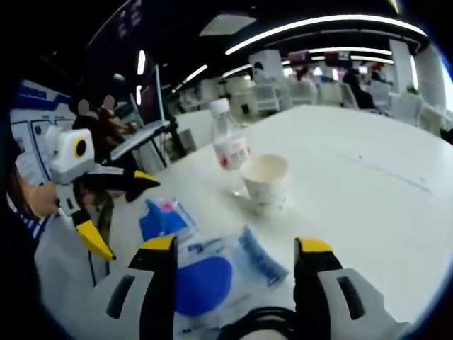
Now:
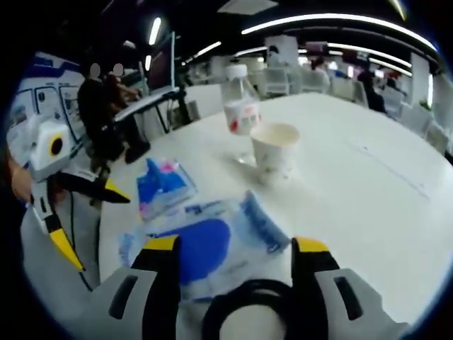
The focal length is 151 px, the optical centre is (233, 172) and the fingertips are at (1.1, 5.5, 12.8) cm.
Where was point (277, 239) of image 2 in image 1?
[275, 272]
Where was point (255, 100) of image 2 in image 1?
[243, 131]
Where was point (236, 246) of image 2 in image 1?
[238, 280]
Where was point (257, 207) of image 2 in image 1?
[254, 243]
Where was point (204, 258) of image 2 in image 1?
[210, 293]
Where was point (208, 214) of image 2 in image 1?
[210, 252]
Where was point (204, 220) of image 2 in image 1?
[207, 258]
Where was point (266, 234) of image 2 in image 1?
[265, 268]
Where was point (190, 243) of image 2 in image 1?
[195, 280]
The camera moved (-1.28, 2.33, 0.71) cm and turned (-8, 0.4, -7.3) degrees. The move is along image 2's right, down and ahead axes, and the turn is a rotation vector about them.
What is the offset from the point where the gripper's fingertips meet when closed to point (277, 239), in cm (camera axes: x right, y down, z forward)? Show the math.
Same point in image 1: (275, 272)
Lens distortion: significant, but it mostly cancels in the depth
Without the rotation = (275, 272) rotated by (8, -0.4, 7.3) degrees = (260, 248)
Shift in x = 260 − 277 = -17 px
Pixels from centre = 260 − 233 = 27 px
Depth = (focal length × move right − pixels from centre × move ahead) ÷ shift = (151 × (-1.28) − 27 × 0.71) ÷ (-17) = (-193.28 − 19.17) ÷ (-17) = -212.45 ÷ (-17) = 12.5 cm
Right of the camera ≈ 4.0 cm
Down from the camera ≈ 6.1 cm
Offset = (right, down, depth) − fingertips = (4.0, 6.1, 12.5) − (1.1, 5.5, 12.8) = (2.9, 0.6, -0.3) cm
Would closing now pinch that exact spot? maybe
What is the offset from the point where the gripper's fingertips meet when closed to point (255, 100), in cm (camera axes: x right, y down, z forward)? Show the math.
Same point in image 1: (243, 131)
Lens distortion: too large to triangulate
Estimated depth ≈ 22.1 cm
Right of the camera ≈ 3.6 cm
Down from the camera ≈ -11.5 cm
Offset = (right, down, depth) − fingertips = (3.6, -11.5, 22.1) − (1.1, 5.5, 12.8) = (2.5, -17.0, 9.3) cm
Would closing now pinch that exact spot? no
